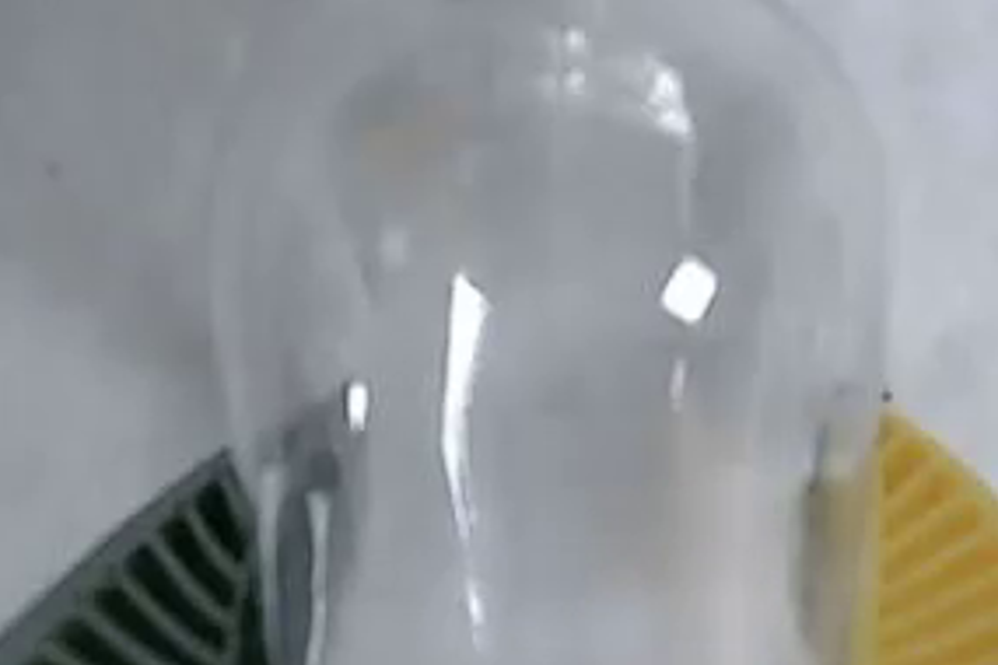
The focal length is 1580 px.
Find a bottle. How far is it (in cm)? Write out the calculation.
Pixel: (548, 278)
Edge pixels: (222, 353), (880, 353)
Apparent size = 880 - 222 = 658 px
True size ≈ 5.7 cm
Depth = focal length × true size / apparent size = 1580 × 5.7 / 658 = 13.7 cm
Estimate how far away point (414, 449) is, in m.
0.134
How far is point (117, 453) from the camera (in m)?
0.134
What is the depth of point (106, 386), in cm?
13.3
